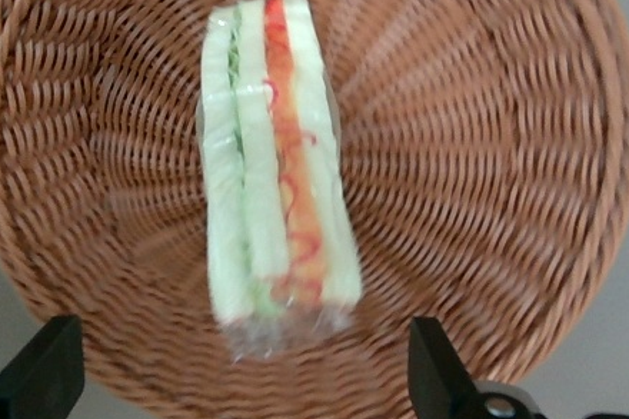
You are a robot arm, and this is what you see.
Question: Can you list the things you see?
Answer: wrapped sandwich, woven basket, black gripper fingers, grey surface

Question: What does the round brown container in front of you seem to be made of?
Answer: woven wicker or rattan

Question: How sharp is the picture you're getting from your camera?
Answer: It is somewhat soft and grainy, with fine details blurred.

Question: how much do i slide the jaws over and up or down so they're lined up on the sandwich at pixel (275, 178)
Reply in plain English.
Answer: Adjust 0.3 inches right and 1.4 inches up.

